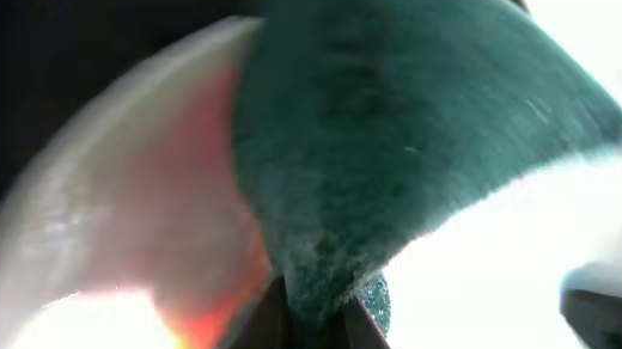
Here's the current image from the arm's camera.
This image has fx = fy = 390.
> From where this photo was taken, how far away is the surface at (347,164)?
110 millimetres
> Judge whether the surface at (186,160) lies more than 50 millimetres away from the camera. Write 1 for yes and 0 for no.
1
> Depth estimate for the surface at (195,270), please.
112 millimetres
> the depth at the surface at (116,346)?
110 millimetres
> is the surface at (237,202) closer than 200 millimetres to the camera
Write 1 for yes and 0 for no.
1
